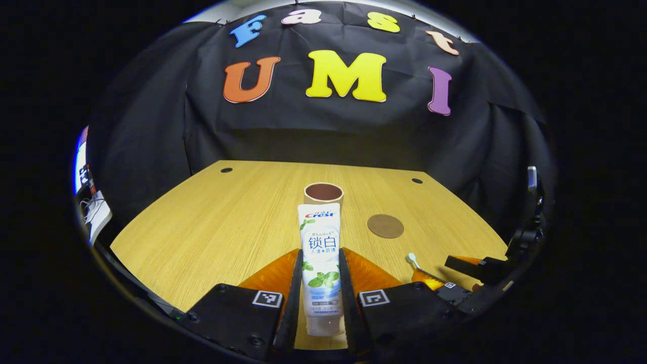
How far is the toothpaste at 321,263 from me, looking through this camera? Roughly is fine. 5 inches
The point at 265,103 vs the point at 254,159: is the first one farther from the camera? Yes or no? No
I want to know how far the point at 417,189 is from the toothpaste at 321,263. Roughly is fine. 21 inches
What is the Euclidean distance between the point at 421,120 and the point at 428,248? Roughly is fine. 24 inches
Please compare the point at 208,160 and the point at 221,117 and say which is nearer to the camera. The point at 221,117
